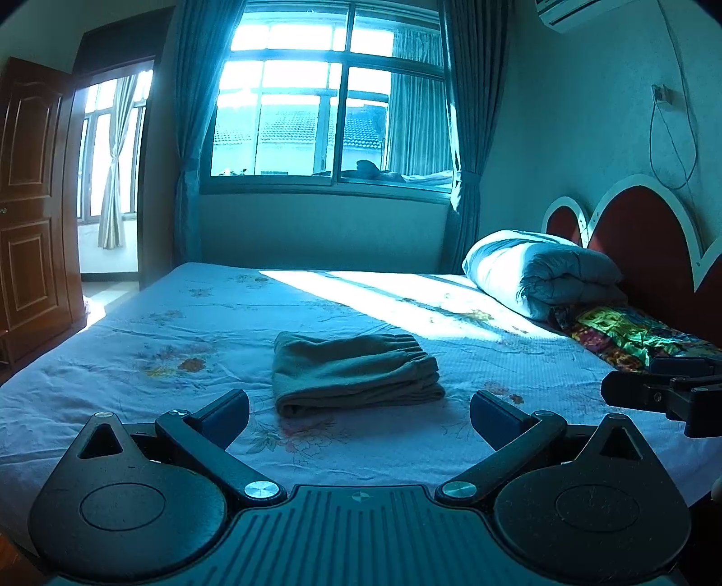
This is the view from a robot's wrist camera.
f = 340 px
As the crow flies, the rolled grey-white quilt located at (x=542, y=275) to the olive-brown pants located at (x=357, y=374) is 31 inches.
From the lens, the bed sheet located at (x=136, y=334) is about 27 inches away.
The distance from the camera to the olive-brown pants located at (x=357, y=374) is 22 inches.
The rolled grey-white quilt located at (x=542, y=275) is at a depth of 40 inches.
